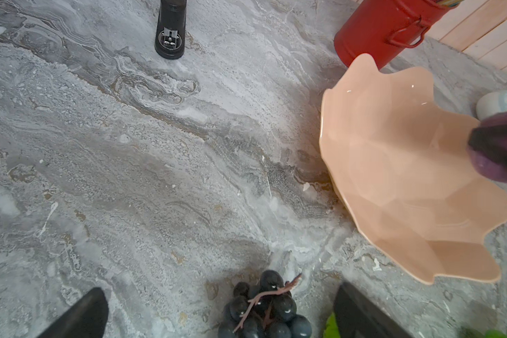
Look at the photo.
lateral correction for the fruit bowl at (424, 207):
right
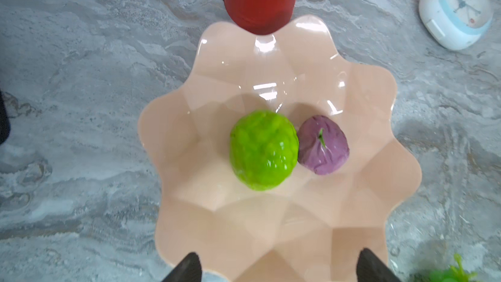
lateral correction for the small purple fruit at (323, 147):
right
